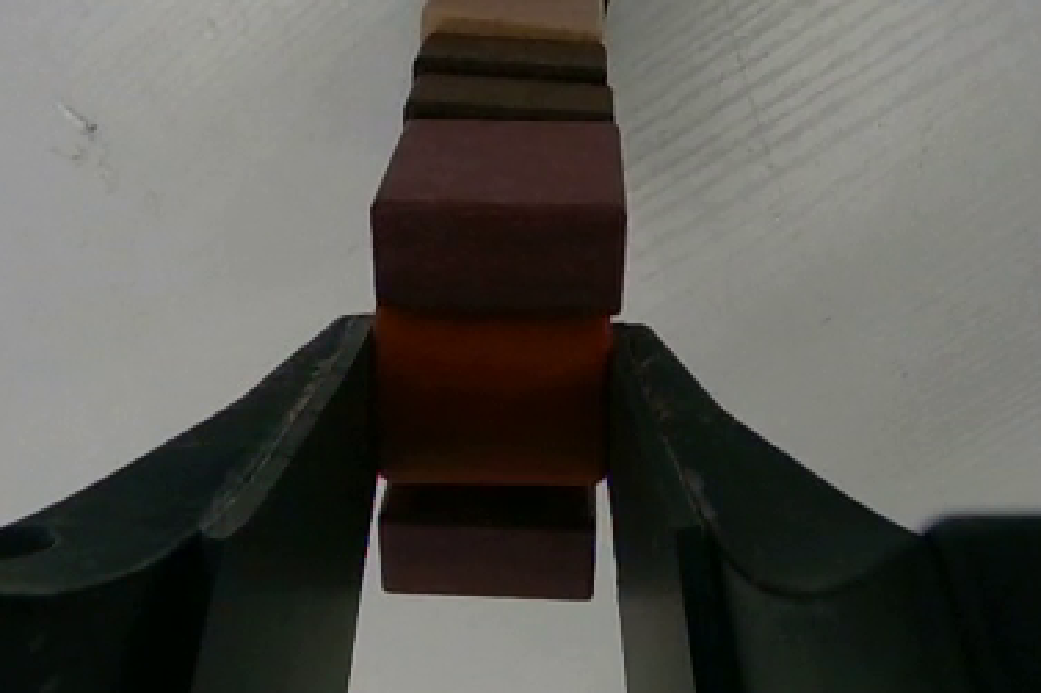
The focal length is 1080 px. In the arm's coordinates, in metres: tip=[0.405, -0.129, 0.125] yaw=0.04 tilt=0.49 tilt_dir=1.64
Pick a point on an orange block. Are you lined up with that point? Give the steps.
Orange block: pixel (492, 368)
Going straight down, the gripper lands at: (495, 344)
Offset right in the image ≈ 0.001 m
Offset up in the image ≈ 0.004 m
Image right, in the arm's axes = (cos(yaw), sin(yaw)) = (cos(0.04), sin(0.04)) = (0.999, 0.040)
Image up, in the arm's axes = (-sin(yaw), cos(yaw)) = (-0.040, 0.999)
Move = offset right × image right + offset up × image up = 0.001 × (0.999, 0.040) + 0.004 × (-0.040, 0.999) = (0.001, 0.004) m
New position = tip + move = (0.405, -0.129) + (0.001, 0.004) = (0.406, -0.125) m
Distance to move = √(0.001² + 0.004²) = 0.004 m
Lined up (within 0.02 m)? 0.004 < 0.02, so yes
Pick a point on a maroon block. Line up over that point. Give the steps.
Maroon block: pixel (501, 238)
Going straight down, the gripper lands at: (495, 344)
Offset right in the image ≈ 0.002 m
Offset up in the image ≈ 0.021 m
Image right, in the arm's axes = (cos(yaw), sin(yaw)) = (cos(0.04), sin(0.04)) = (0.999, 0.040)
Image up, in the arm's axes = (-sin(yaw), cos(yaw)) = (-0.040, 0.999)
Move = offset right × image right + offset up × image up = 0.002 × (0.999, 0.040) + 0.021 × (-0.040, 0.999) = (0.001, 0.021) m
New position = tip + move = (0.405, -0.129) + (0.001, 0.021) = (0.406, -0.108) m
Distance to move = √(0.001² + 0.021²) = 0.021 m
Lined up to begin with (within 0.02 m)? 0.021 ≥ 0.02, so no
